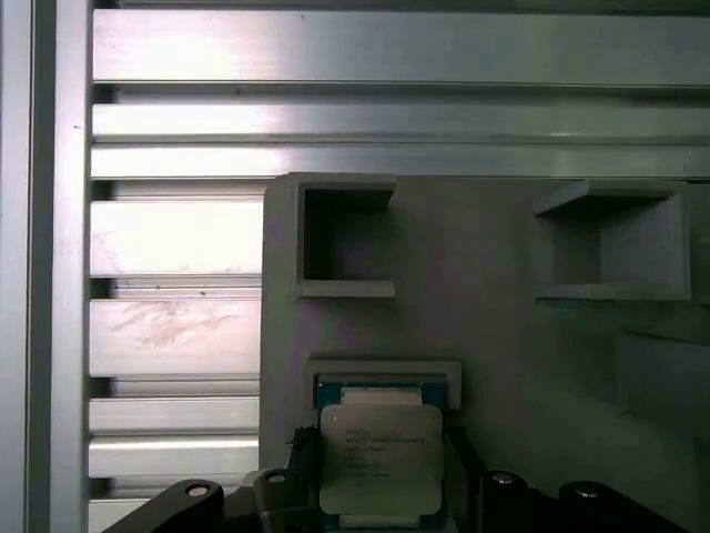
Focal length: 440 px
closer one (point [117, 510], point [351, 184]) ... point [351, 184]
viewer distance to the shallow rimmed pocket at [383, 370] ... 16 centimeters
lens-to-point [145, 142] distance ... 18 centimeters
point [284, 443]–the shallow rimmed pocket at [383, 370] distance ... 5 centimeters
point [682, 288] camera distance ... 14 centimeters
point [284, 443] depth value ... 17 centimeters
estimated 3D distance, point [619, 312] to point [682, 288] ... 4 centimeters
